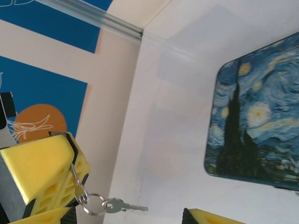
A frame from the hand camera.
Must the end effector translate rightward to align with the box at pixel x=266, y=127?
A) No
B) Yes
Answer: B
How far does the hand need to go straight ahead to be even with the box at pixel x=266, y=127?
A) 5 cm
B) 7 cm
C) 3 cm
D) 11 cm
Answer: D
